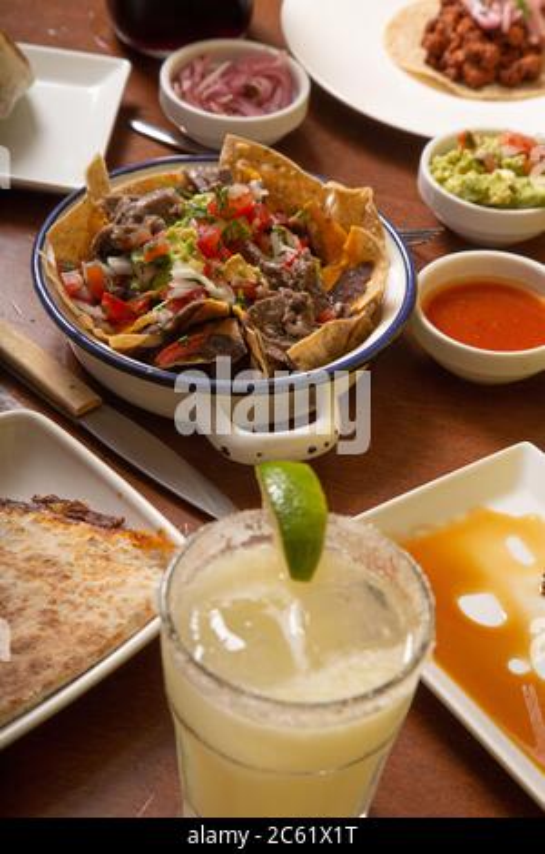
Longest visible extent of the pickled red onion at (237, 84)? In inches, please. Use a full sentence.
The overall length of the pickled red onion at (237, 84) works out to 2.9 inches.

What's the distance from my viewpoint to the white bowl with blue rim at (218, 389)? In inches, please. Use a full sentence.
The camera is separated from the white bowl with blue rim at (218, 389) by 30.1 inches.

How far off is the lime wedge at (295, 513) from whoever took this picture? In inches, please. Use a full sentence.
The z-distance from the camera to the lime wedge at (295, 513) is 23.7 inches.

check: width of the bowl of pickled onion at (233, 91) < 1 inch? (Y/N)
N.

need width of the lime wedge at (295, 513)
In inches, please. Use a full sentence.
Measured across, the lime wedge at (295, 513) comes to 0.8 inches.

